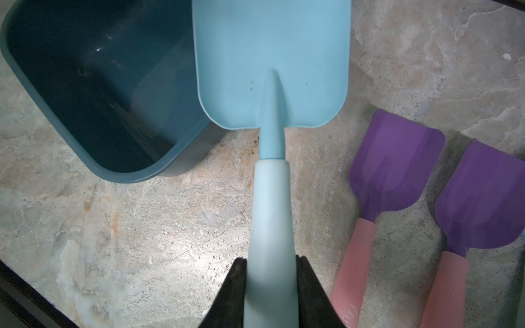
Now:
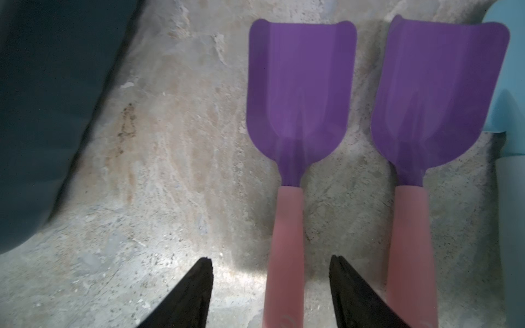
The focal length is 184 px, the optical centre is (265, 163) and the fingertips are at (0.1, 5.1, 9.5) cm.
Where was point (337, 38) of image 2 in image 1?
[430, 139]
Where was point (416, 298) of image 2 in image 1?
out of view
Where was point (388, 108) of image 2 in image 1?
[451, 194]
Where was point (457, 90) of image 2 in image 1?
[505, 201]
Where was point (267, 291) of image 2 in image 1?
[335, 288]
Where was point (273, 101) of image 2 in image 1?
[369, 159]
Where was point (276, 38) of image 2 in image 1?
[388, 125]
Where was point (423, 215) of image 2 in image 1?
[461, 280]
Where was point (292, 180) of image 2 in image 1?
[371, 217]
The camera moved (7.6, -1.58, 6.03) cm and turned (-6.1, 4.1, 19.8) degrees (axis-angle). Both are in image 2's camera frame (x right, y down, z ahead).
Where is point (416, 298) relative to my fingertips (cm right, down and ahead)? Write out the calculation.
In image 1: out of view, so can't triangulate
Estimated depth ~ 10.4 cm
Right of the camera ~ 8.5 cm
Down from the camera ~ 7.2 cm
Offset = (right, down, depth) - fingertips = (8.5, 7.2, 10.4) - (0.1, 5.1, 9.5) = (8.4, 2.1, 0.9) cm
Is that point where the fingertips would close? no
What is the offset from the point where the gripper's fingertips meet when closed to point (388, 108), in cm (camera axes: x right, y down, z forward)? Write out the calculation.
In image 1: (451, 194)
Lens distortion: small
With the camera's turn undone = (451, 194) rotated by (6.1, -4.1, -19.8) degrees = (424, 115)
Parallax in x = 424 - 388 = 36 px
Pixels from centre = 424 - 265 = 159 px
Depth = (focal length * move right - pixels from centre * move ahead) / parallax = (184 * 7.6 - 159 * 6.03) / 36 = (1398.4 - 958.77) / 36 = 439.63 / 36 = 12.2 cm
Right of the camera ~ 8.2 cm
Down from the camera ~ -3.3 cm
Offset = (right, down, depth) - fingertips = (8.2, -3.3, 12.2) - (0.1, 5.1, 9.5) = (8.1, -8.4, 2.7) cm
Is that point where the fingertips would close? no
